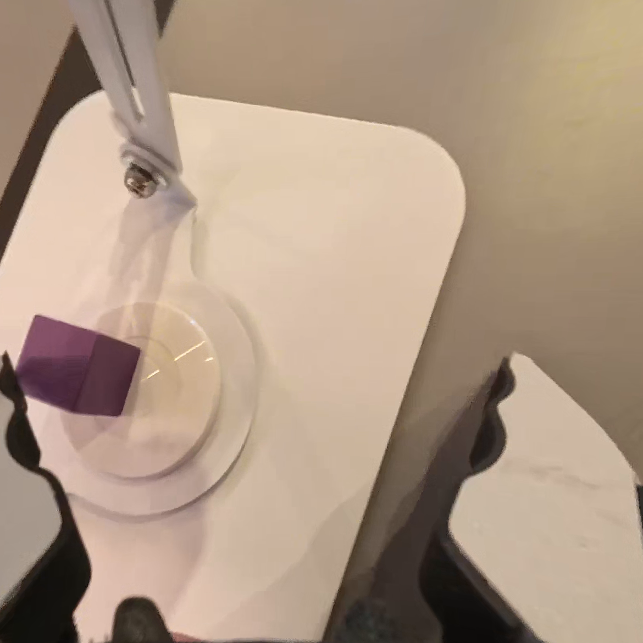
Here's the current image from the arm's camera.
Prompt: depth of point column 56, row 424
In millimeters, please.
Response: Roughly 145 millimeters.

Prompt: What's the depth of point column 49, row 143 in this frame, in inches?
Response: That's 7.2 inches.

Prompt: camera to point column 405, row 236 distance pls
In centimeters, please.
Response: 15.4 centimeters, roughly.

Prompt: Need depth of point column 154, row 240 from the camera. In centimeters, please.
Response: Its depth is about 15.9 centimeters.

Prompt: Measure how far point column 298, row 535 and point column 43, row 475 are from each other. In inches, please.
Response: Just about 3.3 inches.

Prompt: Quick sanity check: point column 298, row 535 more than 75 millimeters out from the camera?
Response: Yes

